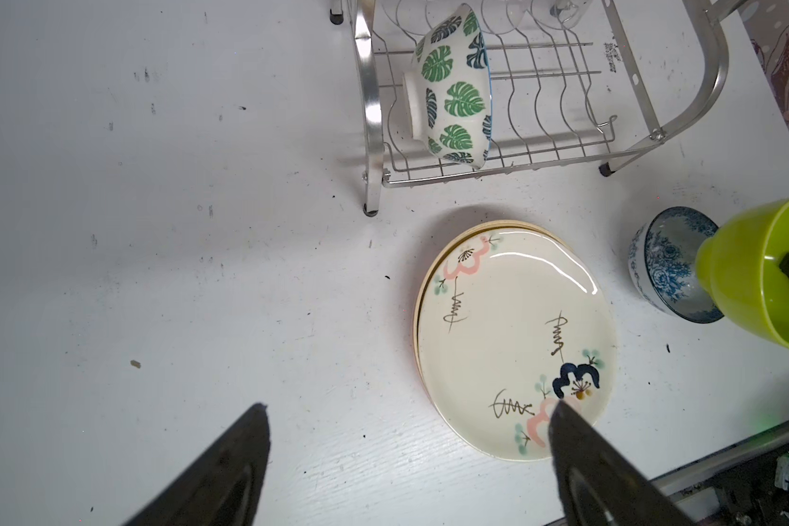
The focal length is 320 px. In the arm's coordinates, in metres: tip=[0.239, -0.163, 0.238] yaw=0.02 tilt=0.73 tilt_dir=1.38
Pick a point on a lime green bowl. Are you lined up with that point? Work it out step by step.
Lime green bowl: at (745, 282)
Where the gripper would land if lowered straight down: (358, 351)
Error right in the image ≈ 0.285 m
Error up in the image ≈ 0.052 m
Image right, in the arm's axes = (cos(yaw), sin(yaw)) = (cos(0.02), sin(0.02)) = (1.000, 0.020)
Image up, in the arm's axes = (-sin(yaw), cos(yaw)) = (-0.020, 1.000)
Move = error right * image right + error up * image up = 0.285 * (1.000, 0.020) + 0.052 * (-0.020, 1.000) = (0.284, 0.058) m
Target = tip + move = (0.239, -0.163) + (0.284, 0.058) = (0.523, -0.105) m
Length of the move = sqrt(0.284^2 + 0.058^2) = 0.290 m
Lined up (within 0.02 m)? 0.290 >= 0.02, so no
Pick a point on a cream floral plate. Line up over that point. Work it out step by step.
Cream floral plate: at (515, 325)
Where the gripper would land if lowered straight down: (358, 351)
Error right in the image ≈ 0.154 m
Error up in the image ≈ 0.022 m
Image right, in the arm's axes = (cos(yaw), sin(yaw)) = (cos(0.02), sin(0.02)) = (1.000, 0.020)
Image up, in the arm's axes = (-sin(yaw), cos(yaw)) = (-0.020, 1.000)
Move = error right * image right + error up * image up = 0.154 * (1.000, 0.020) + 0.022 * (-0.020, 1.000) = (0.154, 0.025) m
Target = tip + move = (0.239, -0.163) + (0.154, 0.025) = (0.393, -0.138) m
Length of the move = sqrt(0.154^2 + 0.025^2) = 0.156 m
Lined up before the move (within 0.02 m)? 0.156 >= 0.02, so no
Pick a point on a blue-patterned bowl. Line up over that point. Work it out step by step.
Blue-patterned bowl: at (666, 243)
Where the gripper would land if lowered straight down: (358, 351)
Error right in the image ≈ 0.368 m
Error up in the image ≈ 0.112 m
Image right, in the arm's axes = (cos(yaw), sin(yaw)) = (cos(0.02), sin(0.02)) = (1.000, 0.020)
Image up, in the arm's axes = (-sin(yaw), cos(yaw)) = (-0.020, 1.000)
Move = error right * image right + error up * image up = 0.368 * (1.000, 0.020) + 0.112 * (-0.020, 1.000) = (0.366, 0.119) m
Target = tip + move = (0.239, -0.163) + (0.366, 0.119) = (0.605, -0.044) m
Length of the move = sqrt(0.366^2 + 0.119^2) = 0.385 m
Lined up before the move (within 0.02 m)? 0.385 >= 0.02, so no
